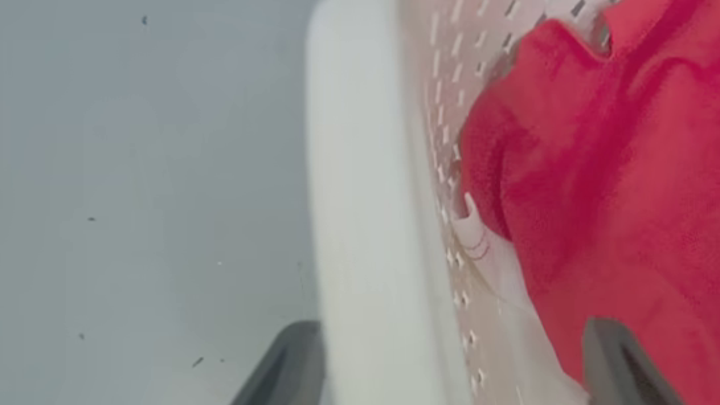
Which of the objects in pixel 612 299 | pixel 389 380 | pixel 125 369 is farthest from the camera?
pixel 125 369

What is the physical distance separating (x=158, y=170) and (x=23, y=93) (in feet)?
0.17

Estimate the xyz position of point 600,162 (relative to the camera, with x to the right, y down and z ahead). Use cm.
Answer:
(7.8, -1.4, 20.5)

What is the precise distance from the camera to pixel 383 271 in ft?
0.22

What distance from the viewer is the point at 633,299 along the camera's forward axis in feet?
0.63

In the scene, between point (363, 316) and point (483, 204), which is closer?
point (363, 316)

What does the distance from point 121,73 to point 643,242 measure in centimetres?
18.6

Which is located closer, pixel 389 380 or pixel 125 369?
pixel 389 380

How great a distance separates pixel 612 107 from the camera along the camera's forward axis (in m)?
0.21

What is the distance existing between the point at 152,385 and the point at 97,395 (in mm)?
19

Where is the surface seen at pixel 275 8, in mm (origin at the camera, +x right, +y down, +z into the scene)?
(-28, -67, 247)

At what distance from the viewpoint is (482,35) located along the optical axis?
0.600 ft

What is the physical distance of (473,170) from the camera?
8.23 inches

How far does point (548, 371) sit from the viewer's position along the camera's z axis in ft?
0.68

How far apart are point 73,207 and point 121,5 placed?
0.07m

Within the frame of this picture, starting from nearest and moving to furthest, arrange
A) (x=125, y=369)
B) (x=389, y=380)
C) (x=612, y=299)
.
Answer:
(x=389, y=380) < (x=612, y=299) < (x=125, y=369)

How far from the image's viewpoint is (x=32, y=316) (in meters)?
0.24

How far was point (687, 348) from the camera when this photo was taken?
0.18 meters

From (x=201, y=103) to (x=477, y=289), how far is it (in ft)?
0.38

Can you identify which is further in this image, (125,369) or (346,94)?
(125,369)

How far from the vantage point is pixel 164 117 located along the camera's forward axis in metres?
0.24

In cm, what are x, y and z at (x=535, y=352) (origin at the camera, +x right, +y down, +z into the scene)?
(5.9, 5.0, 20.9)

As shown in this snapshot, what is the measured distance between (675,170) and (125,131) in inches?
7.28
